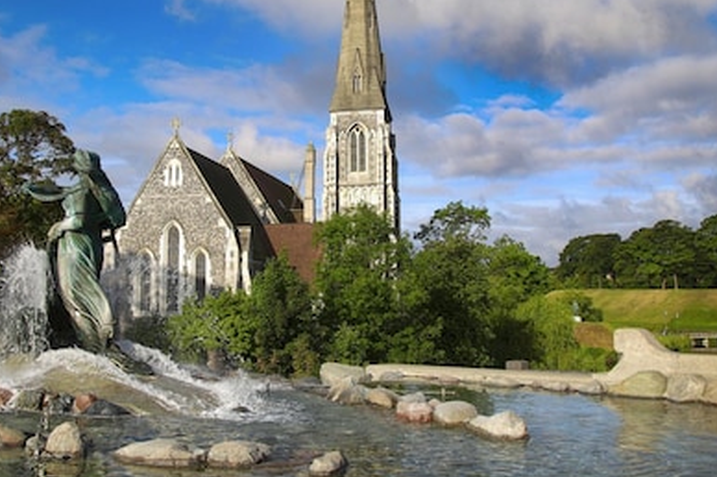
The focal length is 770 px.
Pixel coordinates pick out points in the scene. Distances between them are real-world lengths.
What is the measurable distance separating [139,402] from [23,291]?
16.8 ft

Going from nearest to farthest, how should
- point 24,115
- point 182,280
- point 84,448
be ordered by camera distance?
point 84,448, point 24,115, point 182,280

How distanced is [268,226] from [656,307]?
140 feet

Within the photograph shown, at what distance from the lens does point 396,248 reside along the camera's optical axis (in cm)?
3478

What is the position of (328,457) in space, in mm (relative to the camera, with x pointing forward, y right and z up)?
(10373, -409, -2884)

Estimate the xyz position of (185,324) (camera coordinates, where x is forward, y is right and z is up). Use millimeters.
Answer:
(31477, -7039, -3487)

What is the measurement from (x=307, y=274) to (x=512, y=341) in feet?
42.9

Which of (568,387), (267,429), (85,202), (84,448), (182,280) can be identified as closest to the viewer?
(84,448)

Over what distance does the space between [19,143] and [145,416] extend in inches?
1091

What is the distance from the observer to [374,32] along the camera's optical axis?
2496 inches

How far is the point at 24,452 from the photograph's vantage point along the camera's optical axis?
10.9 metres

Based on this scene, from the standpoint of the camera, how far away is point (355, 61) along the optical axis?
62593 mm

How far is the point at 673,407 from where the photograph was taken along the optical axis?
19.3 meters

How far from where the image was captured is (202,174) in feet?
158

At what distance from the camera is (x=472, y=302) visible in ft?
116

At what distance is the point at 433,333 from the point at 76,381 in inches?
766

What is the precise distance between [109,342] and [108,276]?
28.9 m

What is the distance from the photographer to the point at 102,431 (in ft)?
42.0

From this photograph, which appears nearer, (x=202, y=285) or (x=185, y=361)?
(x=185, y=361)

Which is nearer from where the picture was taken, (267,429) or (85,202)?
(267,429)

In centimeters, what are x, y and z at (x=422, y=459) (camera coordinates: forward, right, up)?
(1168, 93, -326)

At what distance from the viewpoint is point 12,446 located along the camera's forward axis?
11.2 m

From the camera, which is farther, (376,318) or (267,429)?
(376,318)
